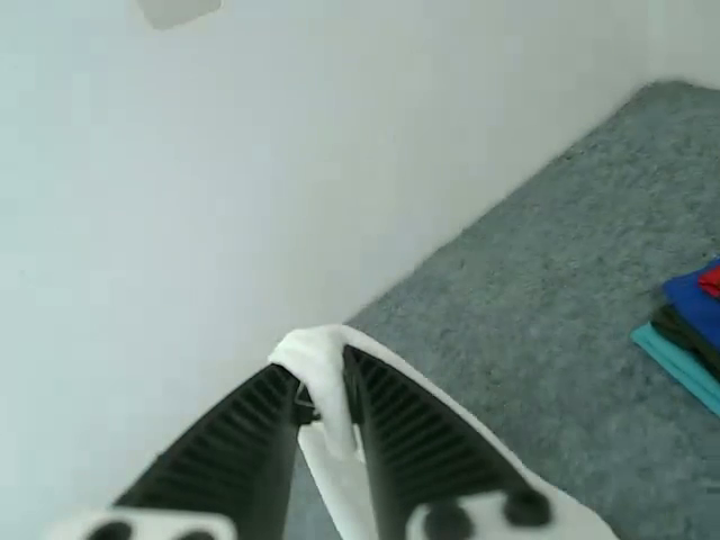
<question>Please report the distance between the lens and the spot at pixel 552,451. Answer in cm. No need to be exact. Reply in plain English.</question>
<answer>39 cm.</answer>
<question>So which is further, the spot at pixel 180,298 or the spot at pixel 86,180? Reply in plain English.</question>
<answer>The spot at pixel 180,298 is more distant.</answer>
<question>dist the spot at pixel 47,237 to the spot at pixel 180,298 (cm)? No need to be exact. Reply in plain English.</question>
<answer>12 cm</answer>
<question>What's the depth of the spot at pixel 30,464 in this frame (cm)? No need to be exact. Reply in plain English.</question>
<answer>The spot at pixel 30,464 sits about 45 cm away.</answer>
